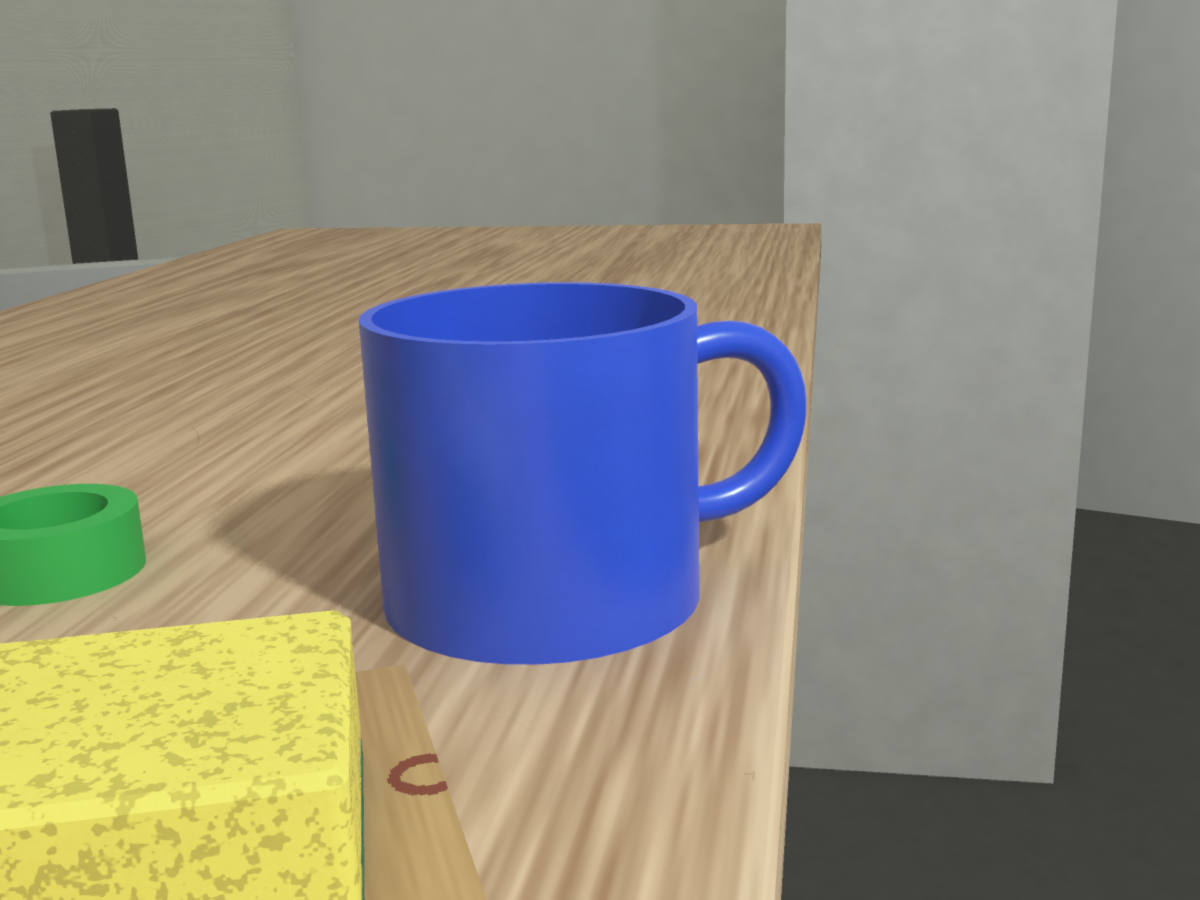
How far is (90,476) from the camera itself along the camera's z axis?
0.453 m

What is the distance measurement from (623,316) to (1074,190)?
4.960ft

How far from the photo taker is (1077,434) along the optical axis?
5.837 feet

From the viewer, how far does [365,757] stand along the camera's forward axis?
0.257 meters

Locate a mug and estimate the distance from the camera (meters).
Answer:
(552, 463), 0.284 meters

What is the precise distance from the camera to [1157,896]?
167.5 centimetres

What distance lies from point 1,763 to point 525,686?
0.120 m

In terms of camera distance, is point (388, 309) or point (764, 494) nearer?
point (388, 309)

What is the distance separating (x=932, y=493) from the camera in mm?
1840

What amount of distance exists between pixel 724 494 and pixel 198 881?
191 mm

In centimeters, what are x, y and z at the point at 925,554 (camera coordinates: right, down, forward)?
(48.1, 15.5, 186.8)

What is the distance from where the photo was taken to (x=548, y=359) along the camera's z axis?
277 millimetres

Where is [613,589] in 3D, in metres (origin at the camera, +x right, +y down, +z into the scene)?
(0.003, 0.033, 0.297)

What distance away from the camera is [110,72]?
10.928 ft

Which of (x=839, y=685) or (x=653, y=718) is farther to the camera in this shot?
(x=839, y=685)

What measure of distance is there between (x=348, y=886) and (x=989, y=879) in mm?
1711

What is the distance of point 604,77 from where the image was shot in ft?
11.274
